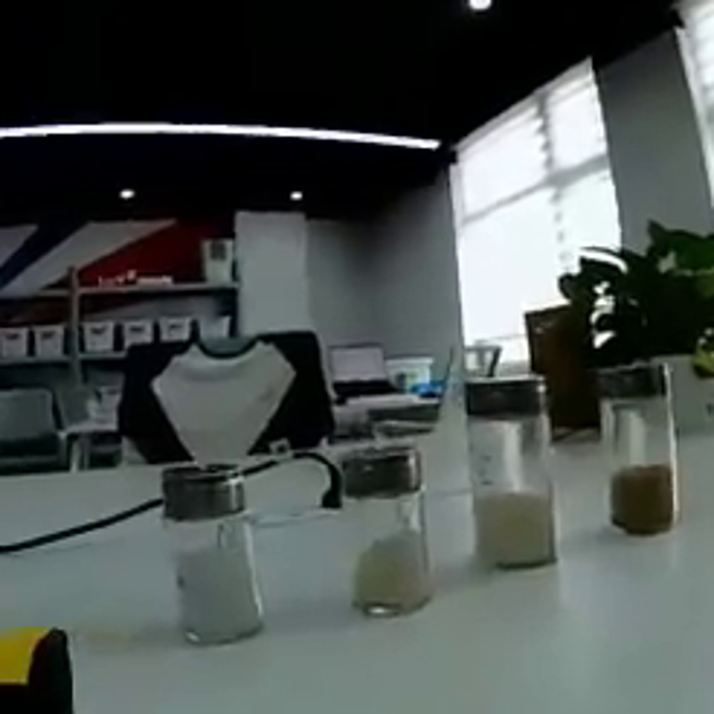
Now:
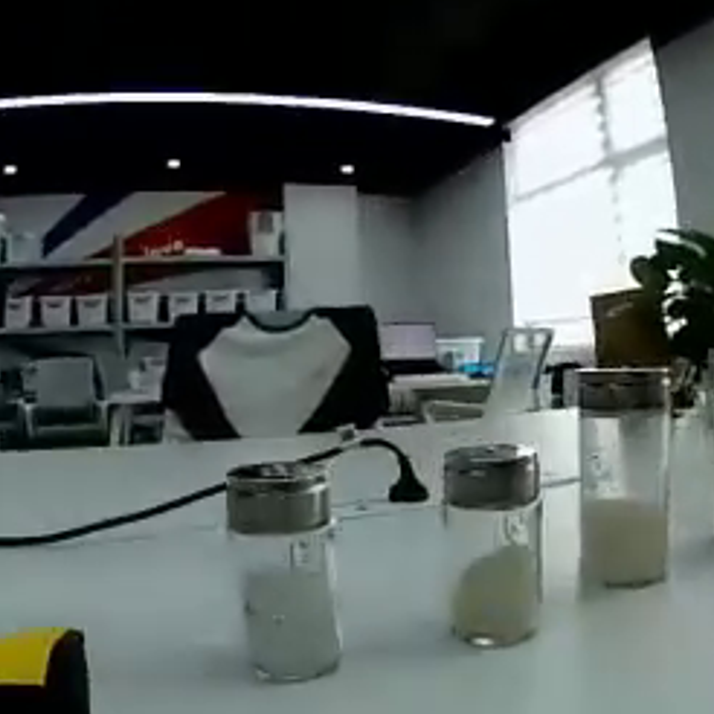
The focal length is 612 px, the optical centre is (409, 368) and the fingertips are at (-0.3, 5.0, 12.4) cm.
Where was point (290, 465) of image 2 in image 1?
[221, 467]
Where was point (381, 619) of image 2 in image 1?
[296, 594]
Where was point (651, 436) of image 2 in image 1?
[538, 438]
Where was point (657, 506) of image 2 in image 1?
[544, 498]
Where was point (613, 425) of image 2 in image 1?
[513, 429]
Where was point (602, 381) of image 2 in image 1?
[487, 390]
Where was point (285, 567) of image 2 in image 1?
[213, 548]
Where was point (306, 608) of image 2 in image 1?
[230, 581]
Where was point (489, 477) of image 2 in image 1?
[377, 470]
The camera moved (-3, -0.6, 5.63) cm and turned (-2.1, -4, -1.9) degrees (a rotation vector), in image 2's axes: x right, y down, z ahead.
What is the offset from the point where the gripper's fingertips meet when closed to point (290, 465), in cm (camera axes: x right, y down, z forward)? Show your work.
In image 1: (221, 467)
Lens distortion: too large to triangulate
Estimated depth ~ 25.7 cm
Right of the camera ~ -5.1 cm
Down from the camera ~ 4.2 cm
Offset = (right, down, depth) - fingertips = (-5.1, 4.2, 25.7) - (-0.3, 5.0, 12.4) = (-4.8, -0.8, 13.3) cm
If I closed now, would that point be between the fingertips? no
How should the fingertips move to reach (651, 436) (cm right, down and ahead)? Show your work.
In image 1: (538, 438)
Lens distortion: too large to triangulate
Estimated depth ~ 30.8 cm
Right of the camera ~ 13.0 cm
Down from the camera ~ 3.7 cm
Offset = (right, down, depth) - fingertips = (13.0, 3.7, 30.8) - (-0.3, 5.0, 12.4) = (13.3, -1.3, 18.4) cm
If I closed now, would that point be between the fingertips? no
